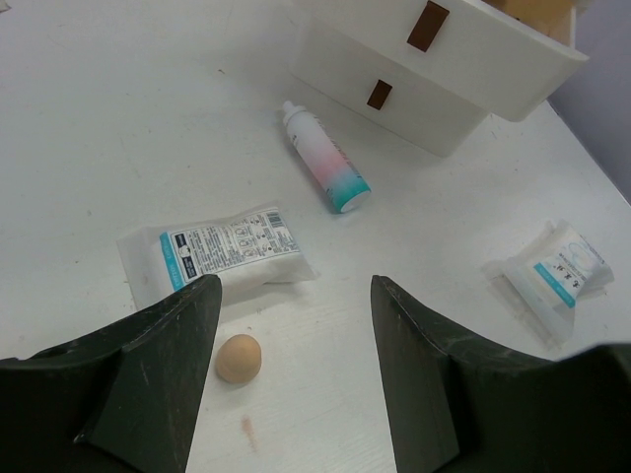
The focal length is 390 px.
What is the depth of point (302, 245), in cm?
42.6
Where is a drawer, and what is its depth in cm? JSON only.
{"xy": [485, 56], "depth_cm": 34.0}
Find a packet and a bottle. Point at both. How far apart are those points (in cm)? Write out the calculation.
Packet: at (248, 248), depth ≈ 35.5 cm
Bottle: at (345, 186), depth ≈ 43.0 cm
Gap across the image ≈ 11.7 cm
Depth gap = 43.0 - 35.5 = 7.5 cm
Total distance = √(gap across the image² + depth gap²) = √(11.7² + 7.5²) = 13.9 cm
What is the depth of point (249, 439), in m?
0.326
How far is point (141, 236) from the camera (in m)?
0.378
